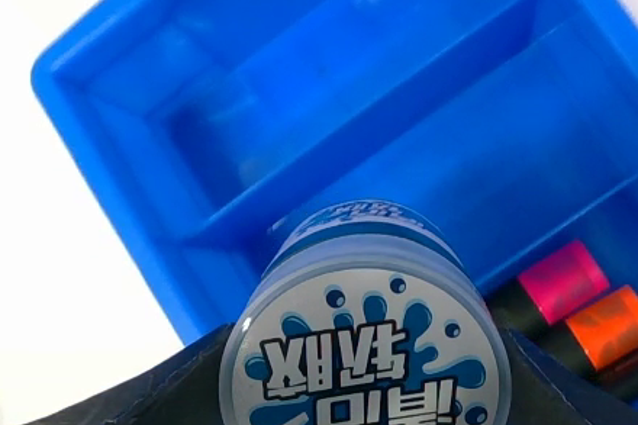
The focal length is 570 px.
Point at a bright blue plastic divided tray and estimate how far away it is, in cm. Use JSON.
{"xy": [450, 70], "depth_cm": 24.3}
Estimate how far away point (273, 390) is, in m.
0.117
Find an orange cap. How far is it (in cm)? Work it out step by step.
Location: (614, 327)
Edge pixels: (598, 302), (627, 352)
Size in pixels = sqrt((627 - 598)**2 + (352 - 302)**2) = 58 px
Real size ~ 2.5 cm
Depth = focal length * real size / size in pixels = 570 * 2.5 / 58 = 24.6 cm
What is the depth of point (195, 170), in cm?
30.1
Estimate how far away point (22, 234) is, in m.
0.322
